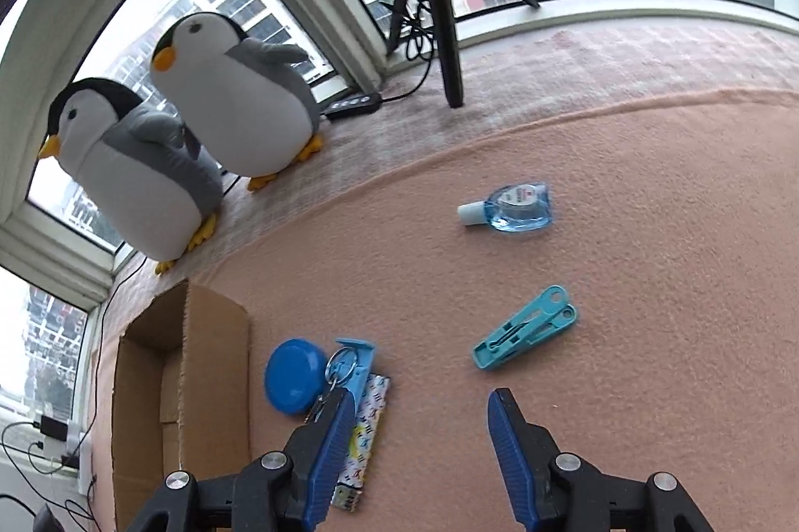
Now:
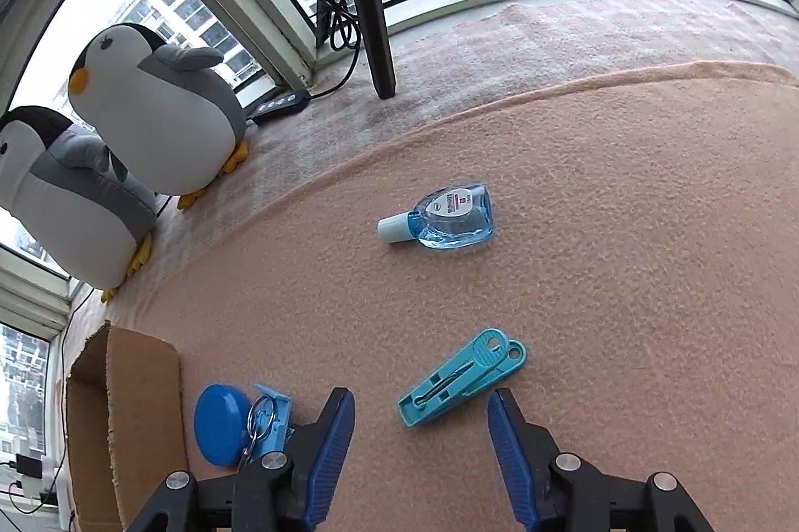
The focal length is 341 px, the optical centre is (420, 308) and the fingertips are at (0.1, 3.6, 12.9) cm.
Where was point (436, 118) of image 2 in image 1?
[502, 128]
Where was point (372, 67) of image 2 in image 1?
[444, 77]
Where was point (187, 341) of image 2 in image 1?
[259, 305]
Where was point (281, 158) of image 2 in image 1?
[358, 151]
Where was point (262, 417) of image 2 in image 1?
[340, 367]
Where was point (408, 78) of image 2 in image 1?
[474, 91]
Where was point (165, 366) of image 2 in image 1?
[237, 325]
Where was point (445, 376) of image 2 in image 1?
[515, 324]
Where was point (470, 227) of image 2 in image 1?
[534, 215]
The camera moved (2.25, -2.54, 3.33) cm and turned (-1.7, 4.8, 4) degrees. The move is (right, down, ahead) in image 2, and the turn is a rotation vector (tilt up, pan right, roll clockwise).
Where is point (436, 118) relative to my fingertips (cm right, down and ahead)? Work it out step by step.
Same point in image 1: (502, 128)
Lens distortion: too large to triangulate
Depth by eye ≈ 19.6 cm
Right of the camera ≈ 1.1 cm
Down from the camera ≈ -12.3 cm
From the fingertips = (right, down, depth) - fingertips = (1.1, -12.3, 19.6) - (0.1, 3.6, 12.9) = (1.0, -15.9, 6.7) cm
Would the fingertips close on that exact spot? no
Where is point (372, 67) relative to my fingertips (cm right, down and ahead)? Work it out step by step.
Same point in image 1: (444, 77)
Lens distortion: too large to triangulate
Depth by eye ≈ 20.5 cm
Right of the camera ≈ -3.6 cm
Down from the camera ≈ -17.9 cm
From the fingertips = (right, down, depth) - fingertips = (-3.6, -17.9, 20.5) - (0.1, 3.6, 12.9) = (-3.7, -21.5, 7.6) cm
Would the fingertips close on that exact spot? no
